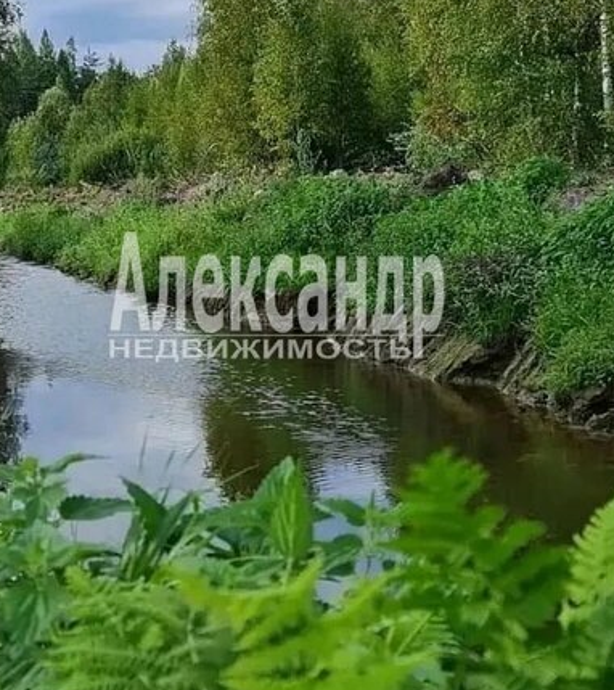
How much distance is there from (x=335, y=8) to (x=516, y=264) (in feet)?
48.2

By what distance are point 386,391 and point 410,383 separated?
340mm

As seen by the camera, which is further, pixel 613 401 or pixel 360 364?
pixel 360 364

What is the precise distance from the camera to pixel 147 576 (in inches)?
49.7

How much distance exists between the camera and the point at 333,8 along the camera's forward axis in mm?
21989

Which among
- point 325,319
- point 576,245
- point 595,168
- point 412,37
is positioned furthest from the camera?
point 412,37

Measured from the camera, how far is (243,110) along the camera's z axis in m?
21.0

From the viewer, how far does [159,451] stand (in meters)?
6.49

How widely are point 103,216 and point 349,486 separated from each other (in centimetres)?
1222

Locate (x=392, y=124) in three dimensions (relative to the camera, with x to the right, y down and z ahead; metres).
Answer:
(1.55, -3.99, 21.88)

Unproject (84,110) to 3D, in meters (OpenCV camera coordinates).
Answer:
(-6.22, -6.55, 33.53)

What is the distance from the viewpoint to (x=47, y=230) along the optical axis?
58.1ft

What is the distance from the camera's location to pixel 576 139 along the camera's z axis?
45.3ft

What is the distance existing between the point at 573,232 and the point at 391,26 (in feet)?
54.6

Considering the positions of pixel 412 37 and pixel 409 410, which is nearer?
pixel 409 410

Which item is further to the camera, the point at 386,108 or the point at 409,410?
the point at 386,108

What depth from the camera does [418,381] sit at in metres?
8.61

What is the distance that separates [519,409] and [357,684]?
24.2ft

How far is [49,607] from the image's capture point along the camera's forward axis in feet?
3.45

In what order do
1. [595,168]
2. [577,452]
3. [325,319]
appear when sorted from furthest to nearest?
[595,168] > [325,319] > [577,452]

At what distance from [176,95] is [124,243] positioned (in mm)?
13459

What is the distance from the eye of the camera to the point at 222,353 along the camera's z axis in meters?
9.53

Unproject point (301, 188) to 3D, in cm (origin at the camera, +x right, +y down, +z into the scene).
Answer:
(-6, -162, 1252)
